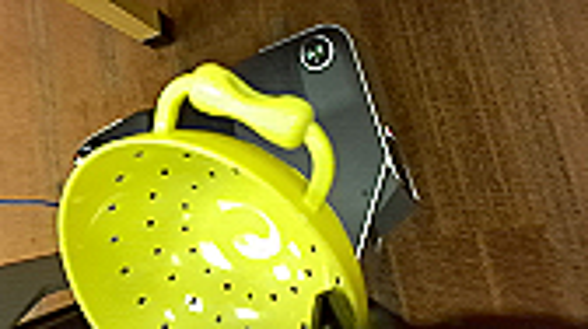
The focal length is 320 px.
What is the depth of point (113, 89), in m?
1.059
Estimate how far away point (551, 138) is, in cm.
63.0
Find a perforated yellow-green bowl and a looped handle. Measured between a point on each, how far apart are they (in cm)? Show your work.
Perforated yellow-green bowl: pixel (204, 243), depth ≈ 15.6 cm
Looped handle: pixel (278, 117), depth ≈ 13.1 cm
Gap across the image ≈ 6.9 cm
Depth gap = 15.6 − 13.1 = 2.5 cm
Straight-line distance = √(gap across the image² + depth gap²) = √(6.9² + 2.5²) = 7.3 cm
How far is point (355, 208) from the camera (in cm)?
43.7
